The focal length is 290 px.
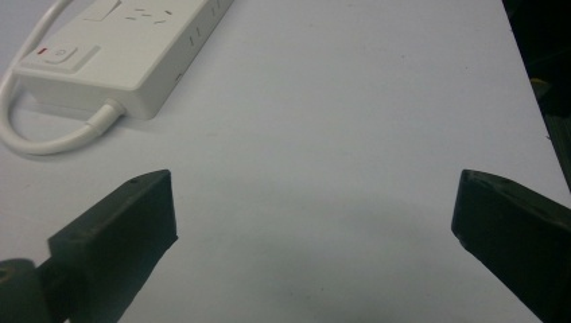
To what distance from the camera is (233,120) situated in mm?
205

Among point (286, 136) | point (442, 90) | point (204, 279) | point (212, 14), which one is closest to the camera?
point (204, 279)

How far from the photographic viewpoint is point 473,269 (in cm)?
13.7

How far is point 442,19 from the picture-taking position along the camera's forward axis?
0.309 m

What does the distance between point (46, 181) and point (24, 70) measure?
0.305 feet

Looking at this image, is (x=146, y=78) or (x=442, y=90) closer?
(x=146, y=78)

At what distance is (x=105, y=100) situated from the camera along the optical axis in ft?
0.650

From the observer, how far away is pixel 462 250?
0.470ft

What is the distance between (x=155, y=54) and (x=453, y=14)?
308 millimetres

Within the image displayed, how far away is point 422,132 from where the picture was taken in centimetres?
19.7

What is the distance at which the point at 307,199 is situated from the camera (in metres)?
0.162

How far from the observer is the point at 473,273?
13.6cm

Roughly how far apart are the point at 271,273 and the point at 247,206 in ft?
0.128

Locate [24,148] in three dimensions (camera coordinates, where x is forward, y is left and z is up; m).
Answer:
(0.187, 0.167, 0.008)

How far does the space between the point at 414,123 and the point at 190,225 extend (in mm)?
160

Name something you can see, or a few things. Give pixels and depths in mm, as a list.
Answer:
- power strip (127, 50): 221 mm

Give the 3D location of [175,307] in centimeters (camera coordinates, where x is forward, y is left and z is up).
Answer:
(12.6, 4.7, -6.4)

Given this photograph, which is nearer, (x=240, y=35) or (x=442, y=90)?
(x=442, y=90)
